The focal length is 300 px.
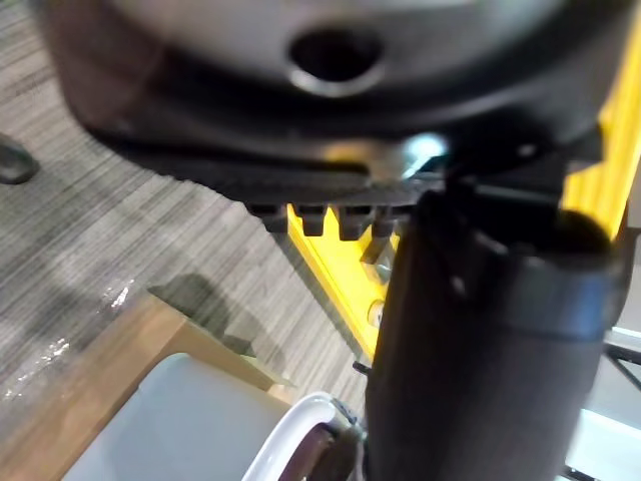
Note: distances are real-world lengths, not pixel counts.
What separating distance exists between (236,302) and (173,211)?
0.328 m

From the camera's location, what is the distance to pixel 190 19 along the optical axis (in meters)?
0.039

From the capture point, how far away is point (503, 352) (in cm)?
4.7

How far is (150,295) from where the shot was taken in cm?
62.5

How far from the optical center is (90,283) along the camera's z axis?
0.608 metres

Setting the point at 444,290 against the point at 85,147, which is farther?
the point at 85,147

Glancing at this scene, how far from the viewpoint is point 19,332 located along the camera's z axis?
0.535 meters

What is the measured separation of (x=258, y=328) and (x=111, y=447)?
572 mm

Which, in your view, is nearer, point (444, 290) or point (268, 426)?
point (444, 290)

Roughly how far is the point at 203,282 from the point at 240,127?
83.0 cm

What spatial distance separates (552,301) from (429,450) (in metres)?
0.035

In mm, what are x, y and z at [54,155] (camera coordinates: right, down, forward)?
(-493, -179, 525)

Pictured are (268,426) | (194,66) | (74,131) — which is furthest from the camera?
(74,131)

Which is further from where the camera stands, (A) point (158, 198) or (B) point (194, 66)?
(A) point (158, 198)

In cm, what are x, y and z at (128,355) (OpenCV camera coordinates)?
(-37.4, 18.0, 54.8)

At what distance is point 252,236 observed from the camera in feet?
2.939

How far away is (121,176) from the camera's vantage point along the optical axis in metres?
0.608

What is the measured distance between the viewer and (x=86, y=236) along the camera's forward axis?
58.6 cm

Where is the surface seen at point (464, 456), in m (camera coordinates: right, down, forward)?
(0.023, 0.035, 0.053)

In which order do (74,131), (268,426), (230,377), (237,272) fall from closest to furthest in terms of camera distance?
(268,426) → (230,377) → (74,131) → (237,272)

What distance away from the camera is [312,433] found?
321mm

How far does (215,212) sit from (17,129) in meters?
0.383
